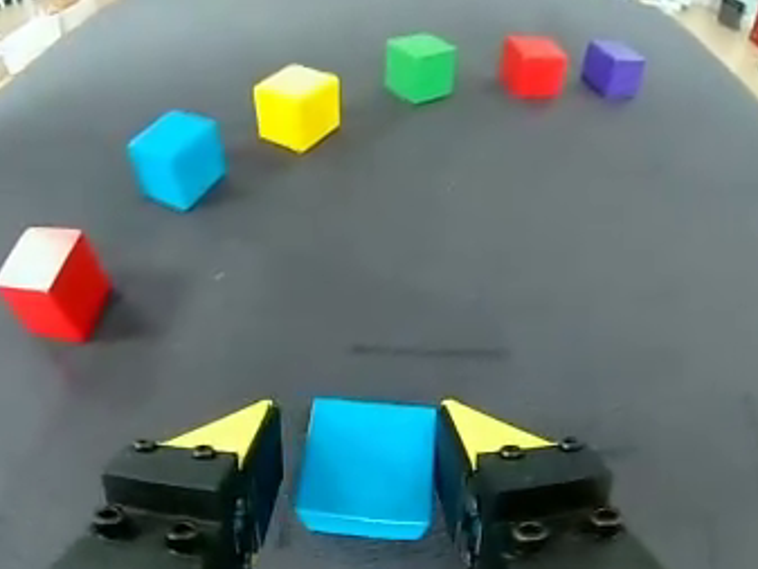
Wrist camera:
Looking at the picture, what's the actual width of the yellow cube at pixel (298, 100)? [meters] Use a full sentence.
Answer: From the image, the width of the yellow cube at pixel (298, 100) is estimated at 0.04 m.
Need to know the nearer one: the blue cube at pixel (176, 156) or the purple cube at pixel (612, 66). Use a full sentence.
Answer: In the depth comparison of the blue cube at pixel (176, 156) and the purple cube at pixel (612, 66), the closer one is the blue cube.
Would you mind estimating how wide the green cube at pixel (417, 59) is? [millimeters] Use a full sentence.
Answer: The estimated width of the green cube at pixel (417, 59) is 37 mm.
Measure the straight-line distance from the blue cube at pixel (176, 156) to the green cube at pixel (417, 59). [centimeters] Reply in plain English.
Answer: Straight-line distance, the blue cube at pixel (176, 156) to the green cube at pixel (417, 59): 14 cm.
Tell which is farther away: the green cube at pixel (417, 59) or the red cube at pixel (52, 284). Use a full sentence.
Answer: Between the green cube at pixel (417, 59) and the red cube at pixel (52, 284), the greater distance from the camera belongs to the green cube.
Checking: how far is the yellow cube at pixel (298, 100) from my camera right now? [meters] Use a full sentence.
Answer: The range from the camera to the yellow cube at pixel (298, 100) is 0.21 m.
